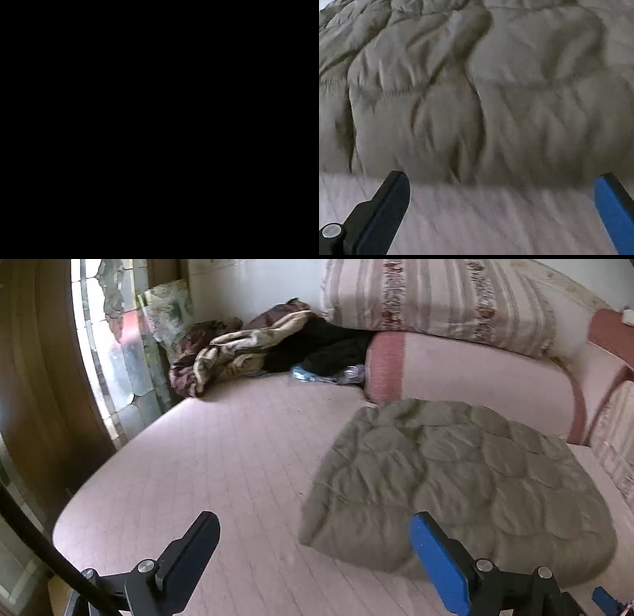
Q1. Could you work out the distance between the folded olive quilted coat located at (480, 65) and the spot at (506, 197)? Report lengths in cm. Just the number.
A1. 10.2

Q2. Which would the camera see as farther away: the spot at (436, 8) or the folded olive quilted coat located at (480, 65)?
A2. spot at (436, 8)

Q3. Give the depth of the spot at (406, 61) relative to the camera. Report lengths in cm. Just the number.
A3. 19.0

Q4. Where along the depth axis is the spot at (331, 10), counting from the camera? Report lengths in cm. Just the number.
A4. 31.0

